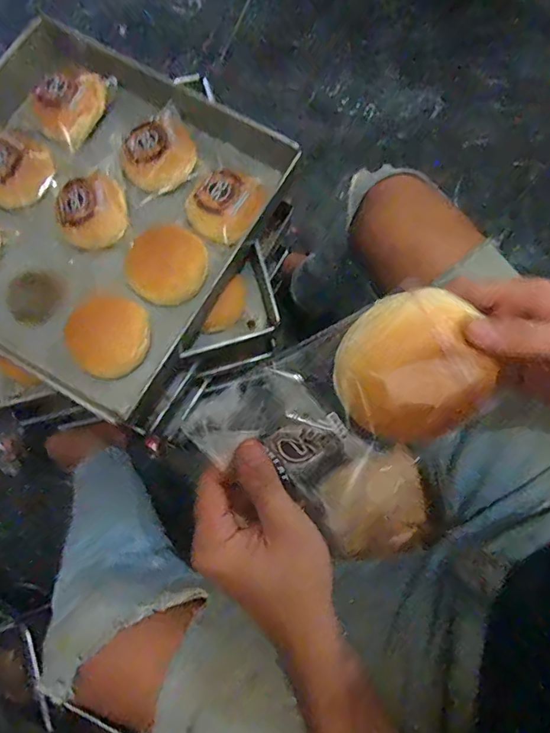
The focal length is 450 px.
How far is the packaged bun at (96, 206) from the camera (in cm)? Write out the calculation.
Opposite edges: (93, 172), (93, 250)
Actual size ≈ 9.9 cm
Size in the image = 250 - 172 = 78 px
Distance = focal length · actual size / size in the image = 450 · 9.9 / 78 = 57.1 cm
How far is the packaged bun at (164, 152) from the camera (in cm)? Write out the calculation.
Opposite edges: (124, 176), (191, 136)
Actual size ≈ 10.2 cm
Size in the image = √((191 - 124)² + (176 - 136)²) = 78 px
Distance = focal length · actual size / size in the image = 450 · 10.2 / 78 = 58.8 cm
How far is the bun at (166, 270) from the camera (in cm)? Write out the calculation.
Opposite edges: (124, 265), (208, 265)
Actual size ≈ 10.5 cm
Size in the image = 208 - 124 = 84 px
Distance = focal length · actual size / size in the image = 450 · 10.5 / 84 = 56.2 cm
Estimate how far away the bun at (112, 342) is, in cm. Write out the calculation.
Opposite edges: (64, 336), (151, 336)
Actual size ≈ 10.8 cm
Size in the image = 151 - 64 = 87 px
Distance = focal length · actual size / size in the image = 450 · 10.8 / 87 = 55.9 cm
